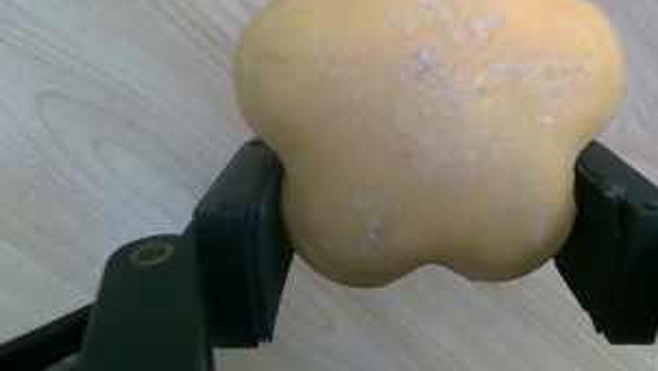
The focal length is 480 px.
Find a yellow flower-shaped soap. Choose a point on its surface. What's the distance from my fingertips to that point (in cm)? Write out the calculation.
Where the fingertips would meet: pixel (428, 177), depth ≈ 11.2 cm
Yellow flower-shaped soap: pixel (428, 73), depth ≈ 6.6 cm
Forward = object depth - fingertip depth = 6.6 - 11.2 = -4.6 cm
Right of the fingertips ≈ -0.4 cm
Down from the fingertips ≈ -1.7 cm
Total distance = √(forward² + right² + down²) = √((-4.6)² + (-0.4)² + (-1.7)²) = 4.9 cm
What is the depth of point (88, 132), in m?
0.15
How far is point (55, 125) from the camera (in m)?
0.15
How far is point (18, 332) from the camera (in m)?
0.16
